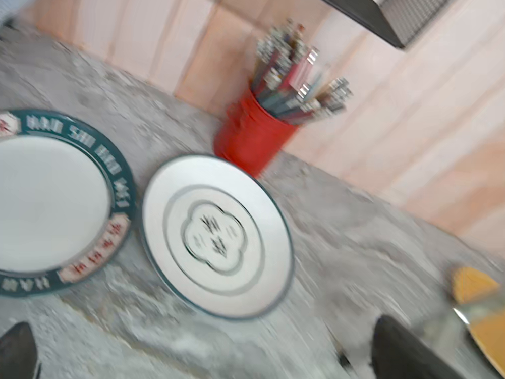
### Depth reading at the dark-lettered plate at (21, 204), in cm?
I'd estimate 34.7 centimeters.

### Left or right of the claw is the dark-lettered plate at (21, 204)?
I'm going with left.

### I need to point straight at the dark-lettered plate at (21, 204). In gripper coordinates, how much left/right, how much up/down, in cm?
The gripper should go 18.1 centimeters left and 11.9 centimeters down.

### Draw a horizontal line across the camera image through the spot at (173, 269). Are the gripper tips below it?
Yes.

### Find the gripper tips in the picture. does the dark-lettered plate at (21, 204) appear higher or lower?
The dark-lettered plate at (21, 204) is higher in the picture.

